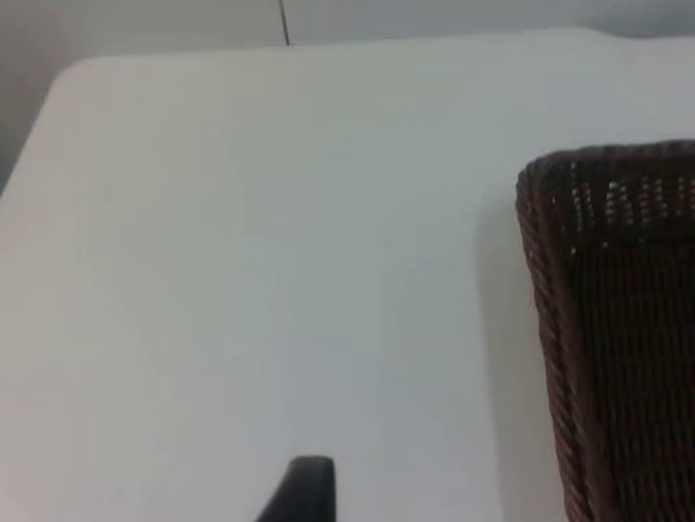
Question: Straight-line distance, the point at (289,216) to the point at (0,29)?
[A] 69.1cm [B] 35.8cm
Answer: B

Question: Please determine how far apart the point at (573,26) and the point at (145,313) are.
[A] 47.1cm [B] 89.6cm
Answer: A

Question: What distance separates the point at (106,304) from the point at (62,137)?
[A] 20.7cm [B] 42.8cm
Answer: A

